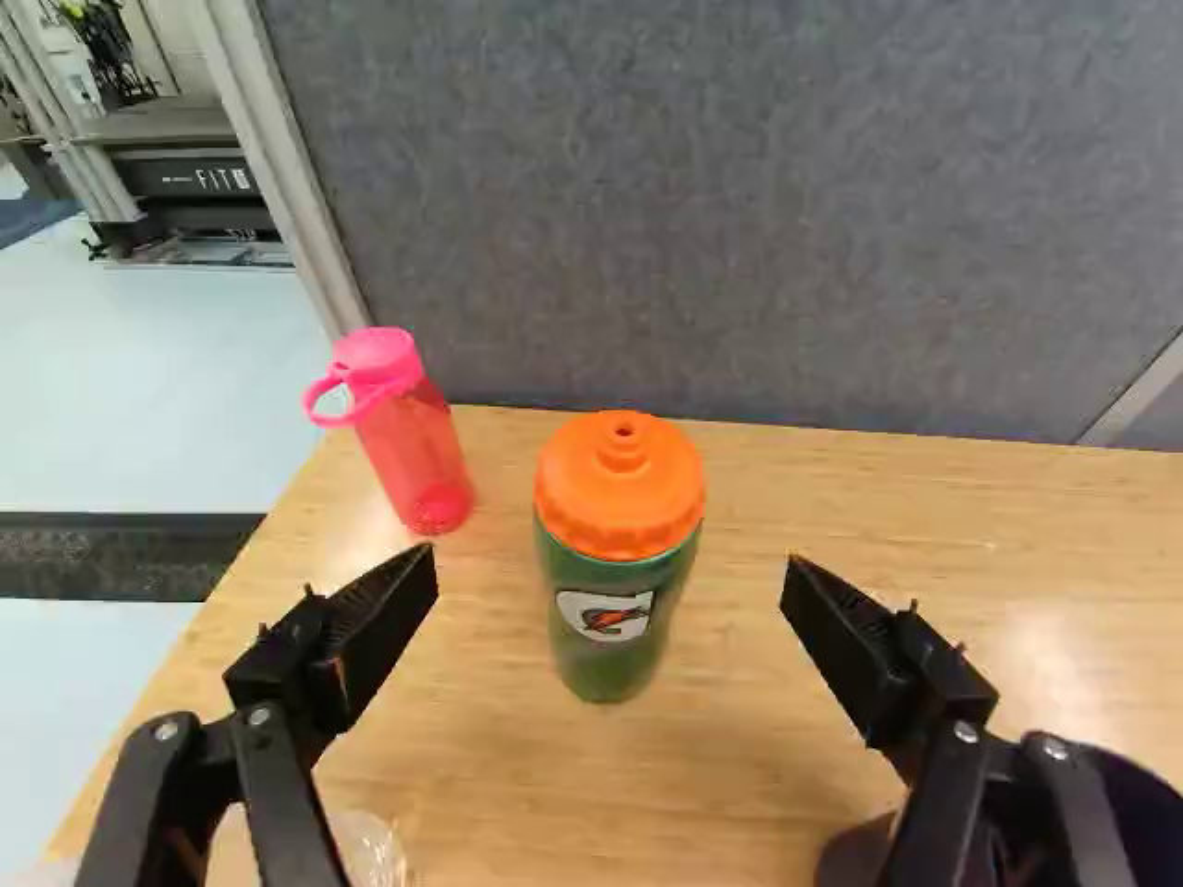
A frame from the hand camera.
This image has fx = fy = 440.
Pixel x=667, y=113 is 0.272 meters above the table.
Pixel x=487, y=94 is 0.279 meters above the table.
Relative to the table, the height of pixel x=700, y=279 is 0.149 meters.
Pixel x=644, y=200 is 0.213 meters above the table.
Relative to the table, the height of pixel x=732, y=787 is 0.000 meters.
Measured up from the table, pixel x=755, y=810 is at 0.000 meters.
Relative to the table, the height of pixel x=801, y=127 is 0.267 meters.
